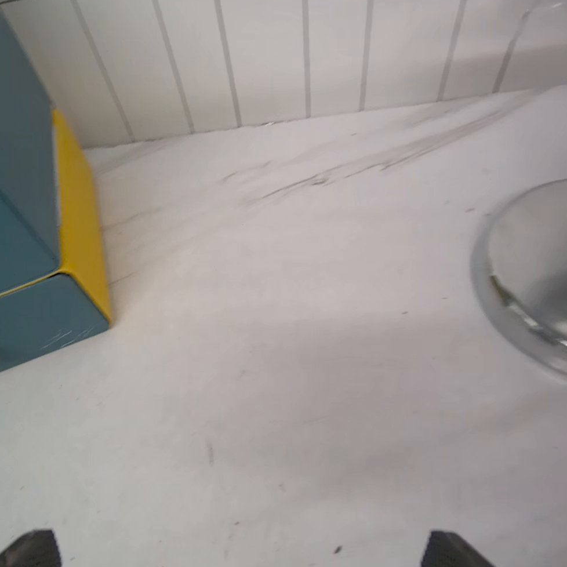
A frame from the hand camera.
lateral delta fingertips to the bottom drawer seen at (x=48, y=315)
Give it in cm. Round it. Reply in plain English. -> I need to move sideways to line up with the bottom drawer seen at (x=48, y=315), and the move is 15 centimeters to the left.
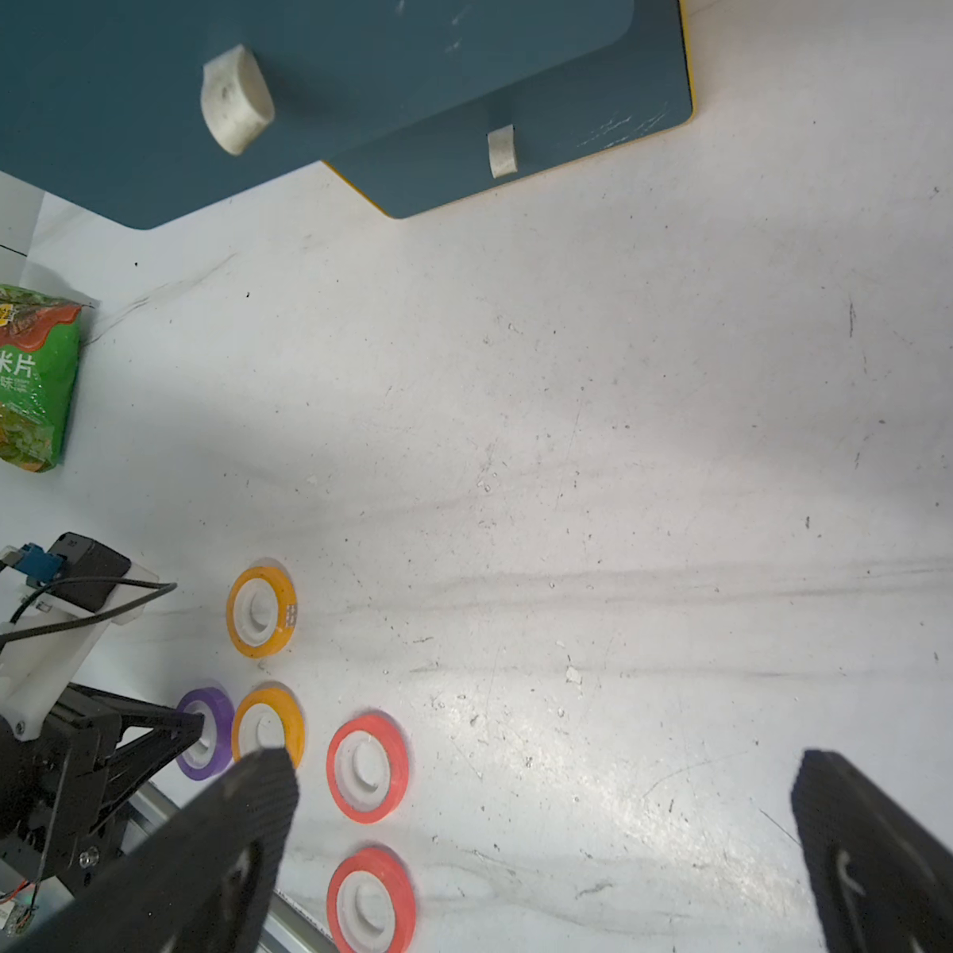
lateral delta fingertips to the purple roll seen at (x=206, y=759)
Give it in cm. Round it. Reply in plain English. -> I need to move sideways to line up with the purple roll seen at (x=206, y=759), and the move is 23 centimeters to the left.
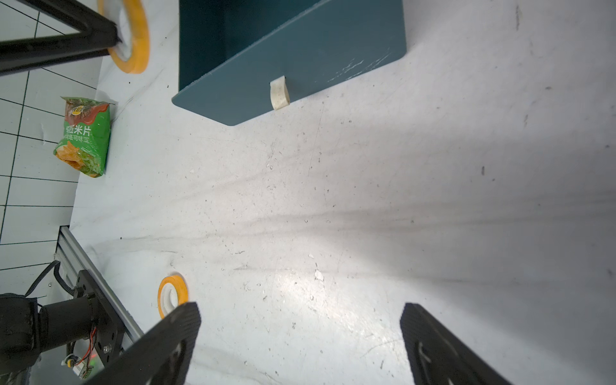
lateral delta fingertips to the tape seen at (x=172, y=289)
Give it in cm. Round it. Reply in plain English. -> I need to move sideways to line up with the tape seen at (x=172, y=289), and the move is 17 centimeters to the left.
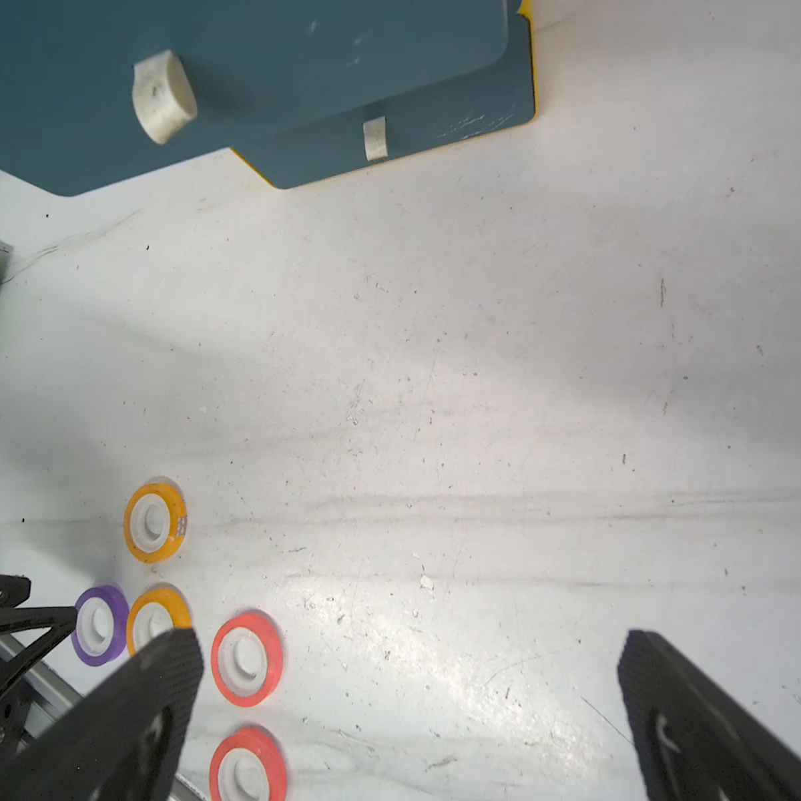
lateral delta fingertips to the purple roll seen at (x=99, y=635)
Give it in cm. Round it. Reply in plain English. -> I need to move sideways to line up with the purple roll seen at (x=99, y=635), and the move is 24 centimeters to the left.
